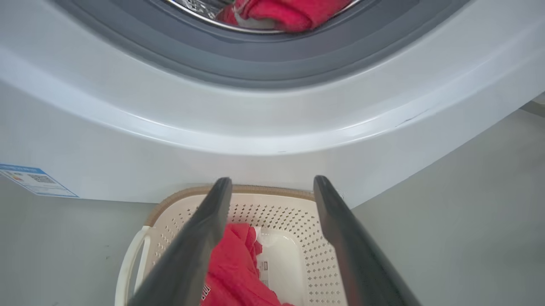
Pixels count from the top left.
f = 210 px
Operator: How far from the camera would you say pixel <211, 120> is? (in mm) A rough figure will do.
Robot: Around 237 millimetres
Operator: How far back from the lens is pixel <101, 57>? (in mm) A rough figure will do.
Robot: Around 166 millimetres
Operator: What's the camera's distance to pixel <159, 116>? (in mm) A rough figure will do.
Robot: Around 226 millimetres
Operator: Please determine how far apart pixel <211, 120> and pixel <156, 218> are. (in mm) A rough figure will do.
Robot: Around 165 millimetres
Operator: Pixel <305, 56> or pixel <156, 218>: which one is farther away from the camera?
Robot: Pixel <156, 218>
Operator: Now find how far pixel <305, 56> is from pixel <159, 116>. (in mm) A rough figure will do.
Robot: Around 167 millimetres
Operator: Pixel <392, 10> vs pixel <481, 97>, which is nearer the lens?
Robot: Pixel <392, 10>
